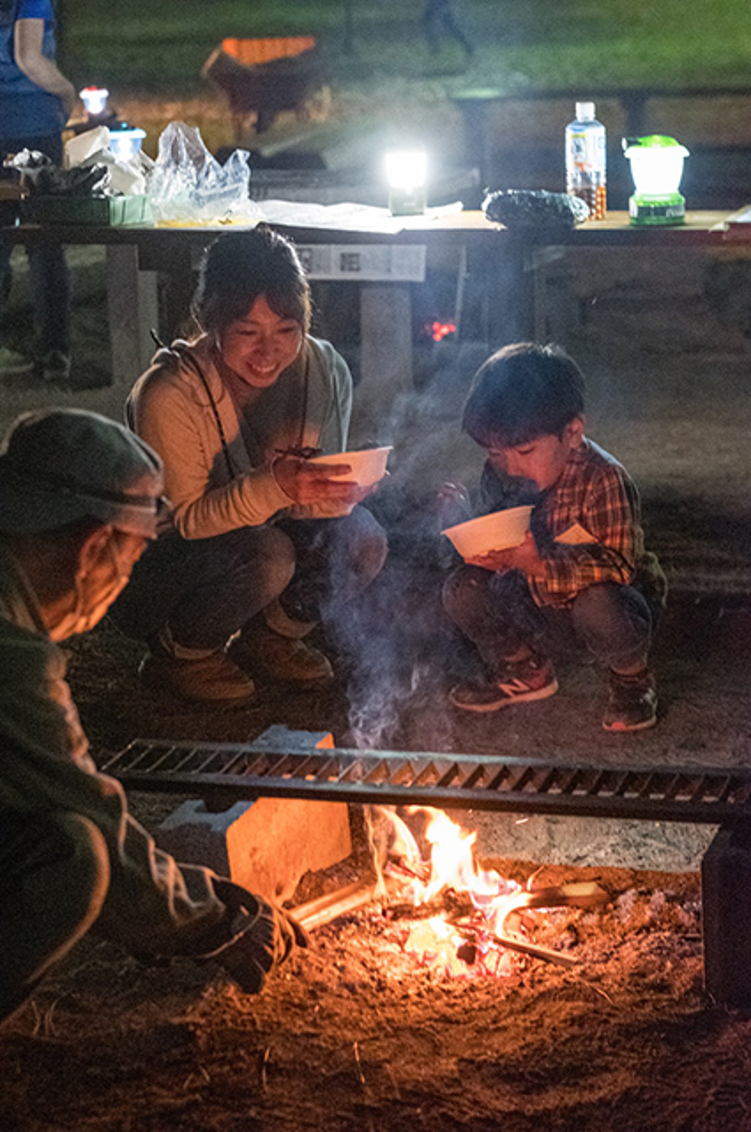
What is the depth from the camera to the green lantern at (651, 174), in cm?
564.1
